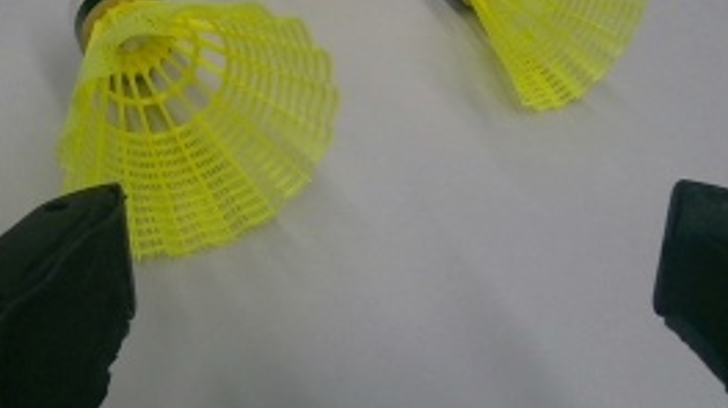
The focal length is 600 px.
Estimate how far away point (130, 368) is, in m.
0.128
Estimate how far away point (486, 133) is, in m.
0.212
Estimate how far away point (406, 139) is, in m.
0.198
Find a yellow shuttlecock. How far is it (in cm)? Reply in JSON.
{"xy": [205, 92], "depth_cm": 17.0}
